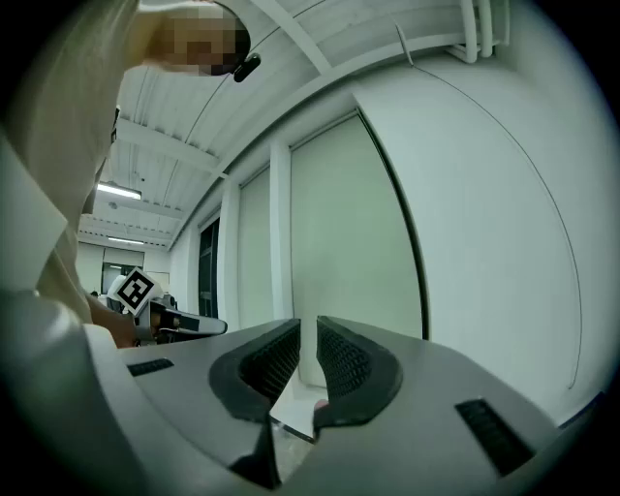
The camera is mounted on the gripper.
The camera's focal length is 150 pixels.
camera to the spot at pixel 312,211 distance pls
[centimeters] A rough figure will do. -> Around 110 cm.
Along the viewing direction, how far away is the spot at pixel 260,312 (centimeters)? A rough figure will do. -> Around 128 cm.
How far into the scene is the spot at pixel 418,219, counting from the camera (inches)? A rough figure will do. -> Around 21 in.
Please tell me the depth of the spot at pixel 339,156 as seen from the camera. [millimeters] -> Around 1053 mm.
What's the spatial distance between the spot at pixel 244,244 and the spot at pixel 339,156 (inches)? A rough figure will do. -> Around 51 in.
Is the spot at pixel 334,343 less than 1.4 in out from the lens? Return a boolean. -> False
